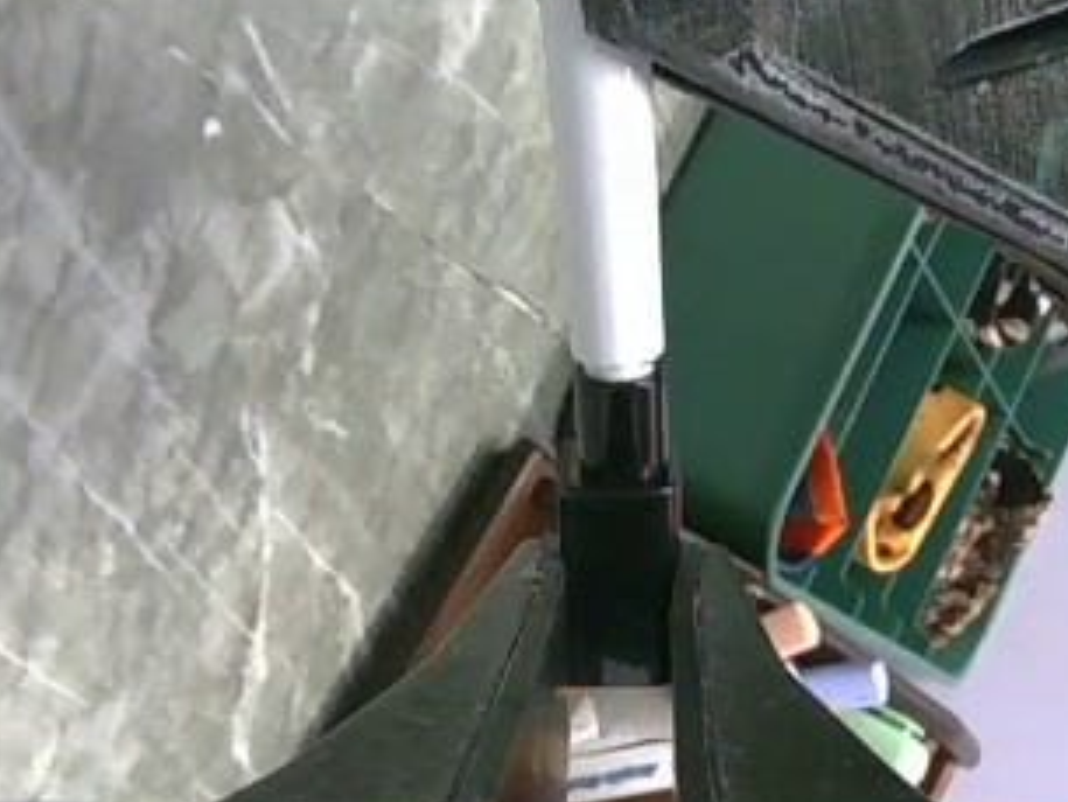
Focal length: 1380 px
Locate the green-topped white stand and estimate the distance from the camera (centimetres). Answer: I can't tell, because I don't see any green-topped white stand.
